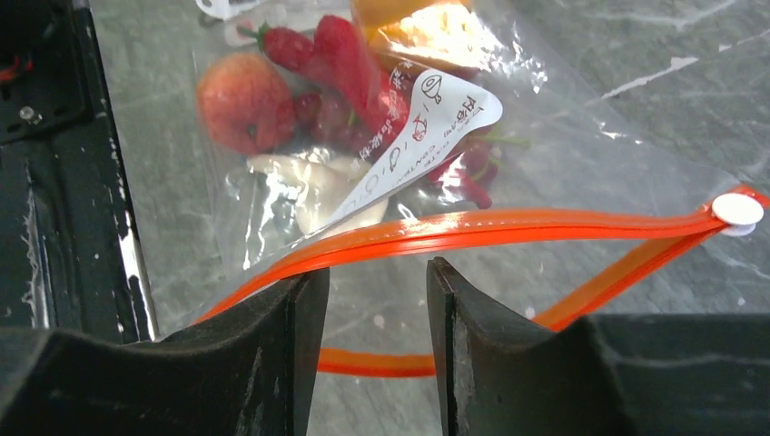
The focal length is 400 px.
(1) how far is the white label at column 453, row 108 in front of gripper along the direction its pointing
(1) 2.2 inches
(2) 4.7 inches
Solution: 1
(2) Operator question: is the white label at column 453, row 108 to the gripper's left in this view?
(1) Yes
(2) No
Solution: 2
